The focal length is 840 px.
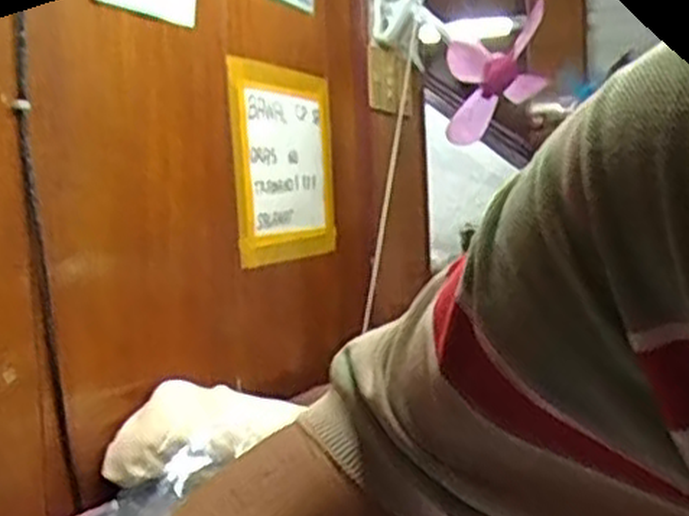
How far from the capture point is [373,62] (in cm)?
163.3

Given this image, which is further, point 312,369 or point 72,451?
point 312,369

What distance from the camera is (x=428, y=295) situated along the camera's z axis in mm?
332

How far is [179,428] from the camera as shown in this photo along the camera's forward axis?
97.7cm

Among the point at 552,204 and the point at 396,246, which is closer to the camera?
the point at 552,204

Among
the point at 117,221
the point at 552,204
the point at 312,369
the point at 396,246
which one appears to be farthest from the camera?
the point at 396,246

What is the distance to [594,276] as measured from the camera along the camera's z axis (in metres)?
0.249

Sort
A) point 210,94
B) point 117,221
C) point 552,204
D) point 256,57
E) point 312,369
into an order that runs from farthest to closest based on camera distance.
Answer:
point 312,369
point 256,57
point 210,94
point 117,221
point 552,204

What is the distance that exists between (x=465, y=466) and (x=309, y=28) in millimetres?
1351

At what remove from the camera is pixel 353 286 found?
63.80 inches

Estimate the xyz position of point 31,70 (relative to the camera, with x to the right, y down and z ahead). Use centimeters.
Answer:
(-32.5, -19.4, 86.9)

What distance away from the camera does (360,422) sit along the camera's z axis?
341 mm

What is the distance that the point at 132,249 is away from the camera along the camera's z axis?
3.347 feet

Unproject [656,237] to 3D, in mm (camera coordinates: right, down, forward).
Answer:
(86, -6, 230)

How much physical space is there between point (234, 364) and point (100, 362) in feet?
1.096

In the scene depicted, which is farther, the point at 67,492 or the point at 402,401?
the point at 67,492

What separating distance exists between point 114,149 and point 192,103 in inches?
9.44

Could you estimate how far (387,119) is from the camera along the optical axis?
166.0 centimetres

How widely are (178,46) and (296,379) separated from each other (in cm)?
62.6

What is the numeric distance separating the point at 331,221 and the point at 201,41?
0.504 metres

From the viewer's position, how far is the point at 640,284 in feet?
0.780

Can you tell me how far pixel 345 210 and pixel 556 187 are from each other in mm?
1391

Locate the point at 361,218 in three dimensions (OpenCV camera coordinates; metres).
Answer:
(0.034, -0.077, 1.652)
